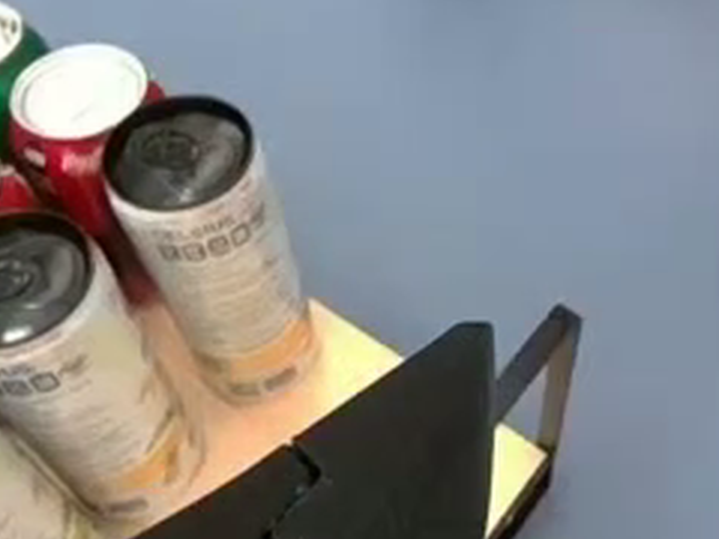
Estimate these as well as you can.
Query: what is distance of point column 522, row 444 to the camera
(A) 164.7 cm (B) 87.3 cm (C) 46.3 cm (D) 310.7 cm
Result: C
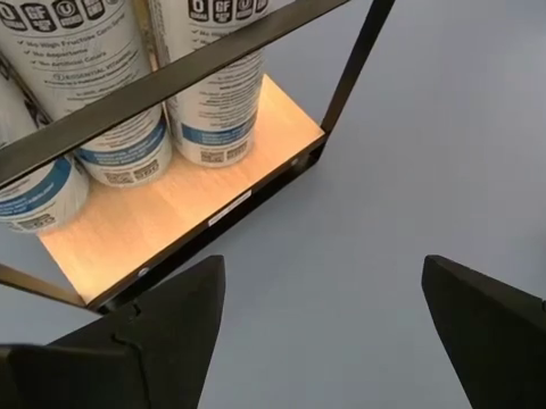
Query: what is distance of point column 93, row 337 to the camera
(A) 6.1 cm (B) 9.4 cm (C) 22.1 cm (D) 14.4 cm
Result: A
